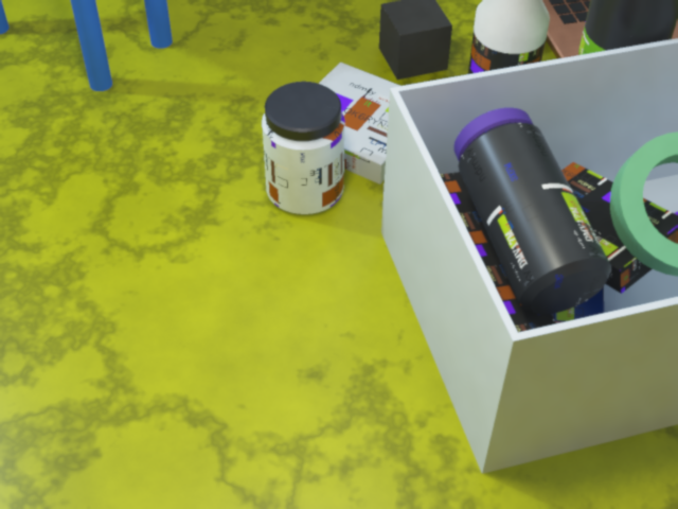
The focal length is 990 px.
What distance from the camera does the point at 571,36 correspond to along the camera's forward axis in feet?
3.633

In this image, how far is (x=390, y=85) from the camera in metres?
1.024

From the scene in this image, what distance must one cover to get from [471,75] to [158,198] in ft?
1.077

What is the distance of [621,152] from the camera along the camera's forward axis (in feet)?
3.039

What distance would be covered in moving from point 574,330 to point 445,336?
0.157 metres

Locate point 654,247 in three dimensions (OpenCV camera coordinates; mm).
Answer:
(240, -5, 758)

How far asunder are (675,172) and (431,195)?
0.347 m

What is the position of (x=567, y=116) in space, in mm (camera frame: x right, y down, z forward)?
(200, -121, 870)

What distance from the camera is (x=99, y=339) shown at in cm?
84.0

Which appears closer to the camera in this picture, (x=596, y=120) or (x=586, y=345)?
(x=586, y=345)

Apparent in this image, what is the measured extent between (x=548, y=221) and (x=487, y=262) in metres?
0.082

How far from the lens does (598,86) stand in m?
0.853

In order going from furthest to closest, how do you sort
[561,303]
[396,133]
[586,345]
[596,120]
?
1. [596,120]
2. [396,133]
3. [561,303]
4. [586,345]

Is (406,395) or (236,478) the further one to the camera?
(406,395)

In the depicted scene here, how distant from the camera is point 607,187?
0.846 m

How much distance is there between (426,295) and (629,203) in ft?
0.577

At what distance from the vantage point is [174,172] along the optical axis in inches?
38.39

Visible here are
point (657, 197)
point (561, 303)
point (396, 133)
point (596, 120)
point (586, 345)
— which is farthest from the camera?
point (657, 197)

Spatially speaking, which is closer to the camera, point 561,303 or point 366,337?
point 561,303

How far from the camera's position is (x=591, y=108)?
87.2 cm

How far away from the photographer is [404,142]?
0.788 metres

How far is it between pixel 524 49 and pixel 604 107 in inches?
3.93

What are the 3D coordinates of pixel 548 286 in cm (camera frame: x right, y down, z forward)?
(14.7, 2.3, 69.7)
